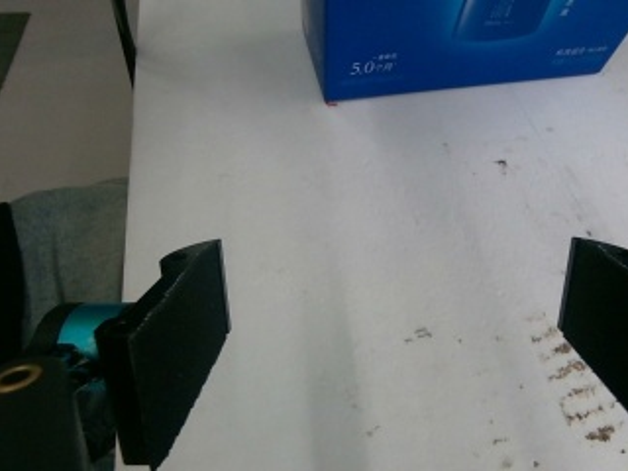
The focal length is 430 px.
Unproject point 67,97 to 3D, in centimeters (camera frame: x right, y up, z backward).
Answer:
(-67.9, 38.5, -123.7)

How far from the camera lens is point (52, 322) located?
77mm

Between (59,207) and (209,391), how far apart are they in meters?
0.27

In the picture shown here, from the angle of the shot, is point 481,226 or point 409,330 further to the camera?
point 481,226

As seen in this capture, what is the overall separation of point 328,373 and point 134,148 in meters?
0.21

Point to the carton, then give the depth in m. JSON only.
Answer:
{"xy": [464, 40], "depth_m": 0.298}

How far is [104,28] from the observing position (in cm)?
139.1

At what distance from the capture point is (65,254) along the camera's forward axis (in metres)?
0.38

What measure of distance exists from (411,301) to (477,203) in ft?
0.29

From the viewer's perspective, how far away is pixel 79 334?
0.07 m

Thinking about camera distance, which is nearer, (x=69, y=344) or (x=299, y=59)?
(x=69, y=344)

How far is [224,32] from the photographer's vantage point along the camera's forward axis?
37.3 centimetres

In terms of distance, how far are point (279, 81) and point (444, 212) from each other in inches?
6.65

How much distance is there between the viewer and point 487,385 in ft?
0.73

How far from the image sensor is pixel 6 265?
360mm

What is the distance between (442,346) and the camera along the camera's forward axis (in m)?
0.23

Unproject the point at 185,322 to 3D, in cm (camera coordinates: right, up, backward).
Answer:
(-2.4, -1.6, -8.1)

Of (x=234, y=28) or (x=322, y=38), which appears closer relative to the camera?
(x=322, y=38)
